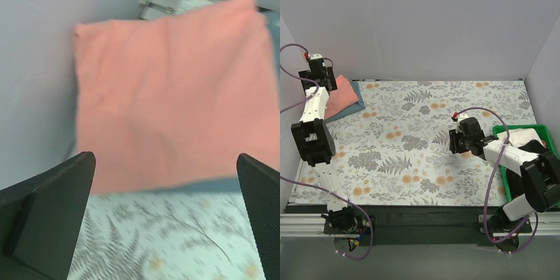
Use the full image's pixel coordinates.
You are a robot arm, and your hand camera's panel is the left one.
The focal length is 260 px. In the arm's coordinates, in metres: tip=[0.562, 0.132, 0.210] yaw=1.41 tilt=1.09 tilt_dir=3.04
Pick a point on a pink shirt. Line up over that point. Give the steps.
Pink shirt: pixel (178, 99)
Where the gripper would land: (179, 170)
Gap right in the image ≈ -0.001 m
Gap up in the image ≈ 0.081 m
Image right, in the arm's axes = (cos(yaw), sin(yaw)) = (cos(1.41), sin(1.41)) = (0.160, 0.987)
Image up, in the arm's axes = (-sin(yaw), cos(yaw)) = (-0.987, 0.160)
Move = gap right × image right + gap up × image up = -0.001 × (0.160, 0.987) + 0.081 × (-0.987, 0.160) = (-0.080, 0.012) m
Target = tip + move = (0.562, 0.132) + (-0.080, 0.012) = (0.482, 0.144) m
Distance to move = √((-0.080)² + 0.012²) = 0.081 m
Lined up before moving (within 0.02 m)? 0.081 ≥ 0.02, so no
